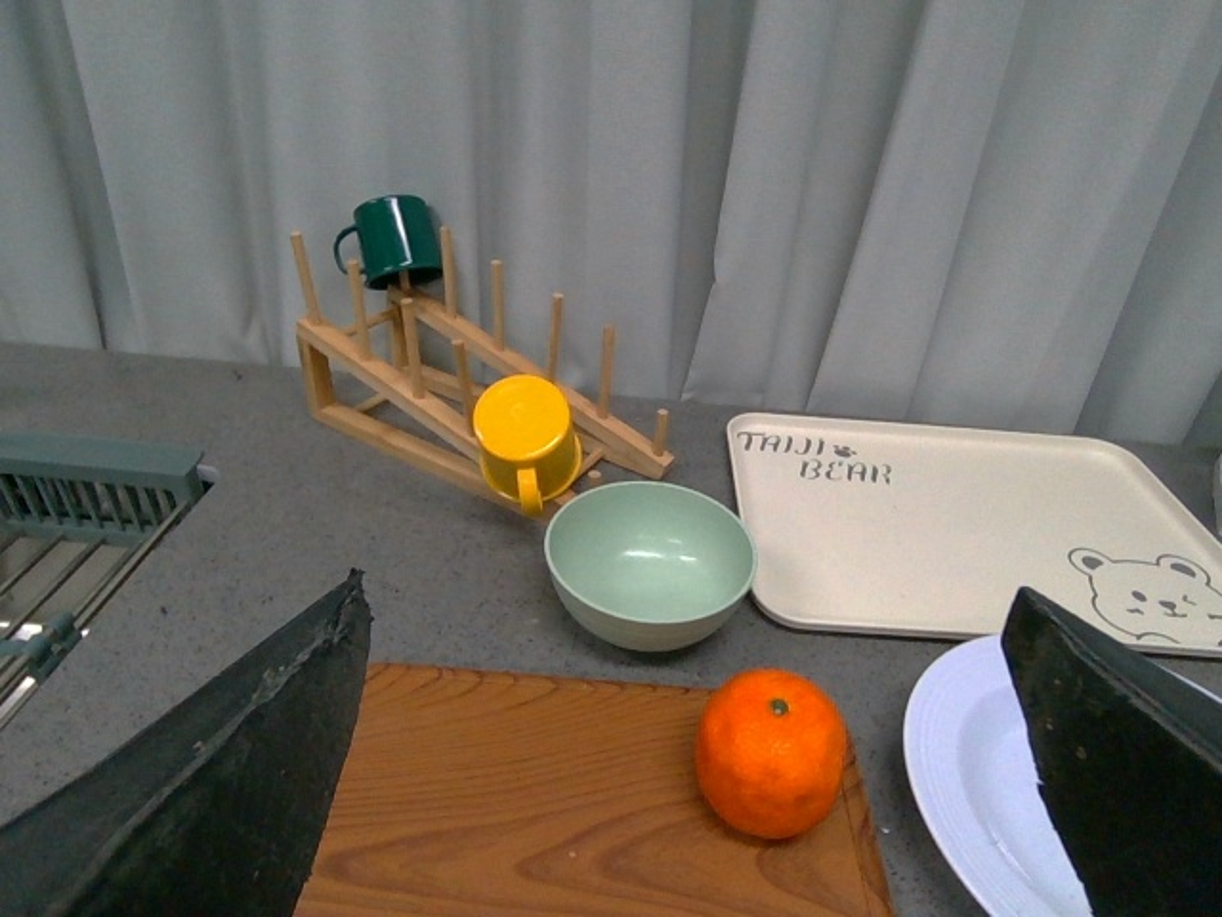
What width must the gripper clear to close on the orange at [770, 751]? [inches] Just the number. 2.9
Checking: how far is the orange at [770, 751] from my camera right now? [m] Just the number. 0.347
